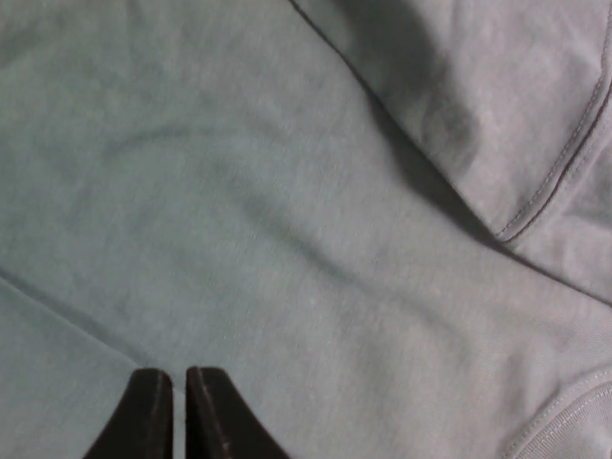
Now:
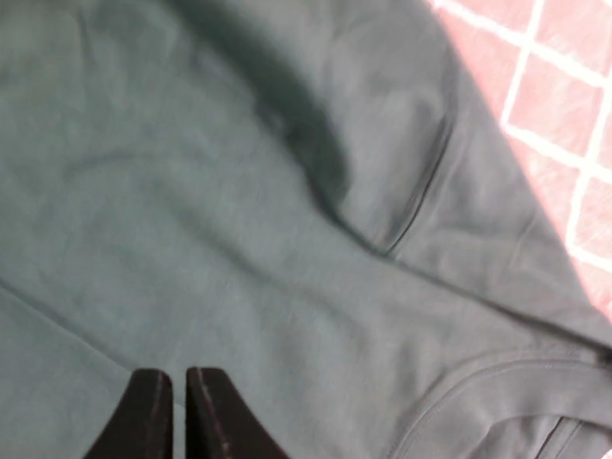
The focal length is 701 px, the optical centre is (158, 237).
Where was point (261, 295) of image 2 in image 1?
[342, 299]
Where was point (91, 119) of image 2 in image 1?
[136, 85]
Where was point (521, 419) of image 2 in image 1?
out of view
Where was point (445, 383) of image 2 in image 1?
[560, 400]
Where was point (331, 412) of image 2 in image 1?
[423, 436]
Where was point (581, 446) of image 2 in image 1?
out of view
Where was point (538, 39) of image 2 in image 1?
out of view
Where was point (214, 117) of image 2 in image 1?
[289, 80]
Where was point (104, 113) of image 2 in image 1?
[153, 78]
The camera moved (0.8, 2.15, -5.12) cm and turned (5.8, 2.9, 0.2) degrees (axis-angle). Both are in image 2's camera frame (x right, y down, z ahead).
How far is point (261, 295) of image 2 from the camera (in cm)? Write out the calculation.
Match in image 1: (342, 299)
Lens distortion: small
With the camera's turn undone = (342, 299) rotated by (-5.8, -2.9, -0.2) degrees = (307, 370)
Parallax in y = 370 - 295 = 75 px
Pixels from centre = 370 - 237 = 133 px
Depth = (focal length · move down - pixels from centre · move ahead) / parallax = (701 · 2.15 - 133 · (-5.12)) / 75 = (1507.15 - (-680.96)) / 75 = 2188.11 / 75 = 29.2 cm
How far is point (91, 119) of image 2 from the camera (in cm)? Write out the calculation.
Match in image 1: (136, 85)
Lens distortion: small
With the camera's turn undone = (136, 85) rotated by (-5.8, -2.9, -0.2) degrees = (101, 158)
Parallax in y = 158 - 119 = 39 px
Pixels from centre = 158 - 237 = -79 px
Depth = (focal length · move down - pixels from centre · move ahead) / parallax = (701 · 2.15 - (-79) · (-5.12)) / 39 = (1507.15 - 404.48) / 39 = 1102.67 / 39 = 28.3 cm
